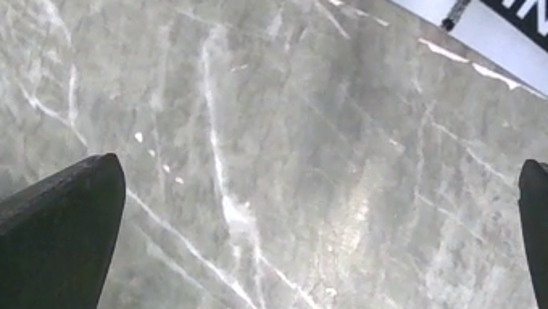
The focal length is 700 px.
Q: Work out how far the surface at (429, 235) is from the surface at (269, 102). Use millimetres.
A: 98
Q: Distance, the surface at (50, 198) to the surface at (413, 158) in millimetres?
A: 227
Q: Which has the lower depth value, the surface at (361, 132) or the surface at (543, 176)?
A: surface at (543, 176)
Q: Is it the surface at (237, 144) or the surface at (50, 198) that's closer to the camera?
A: surface at (50, 198)
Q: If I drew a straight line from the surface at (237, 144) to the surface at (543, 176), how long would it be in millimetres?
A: 221
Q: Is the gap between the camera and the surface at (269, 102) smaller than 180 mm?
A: No
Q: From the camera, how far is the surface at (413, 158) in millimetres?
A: 323
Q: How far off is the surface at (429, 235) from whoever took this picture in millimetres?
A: 323
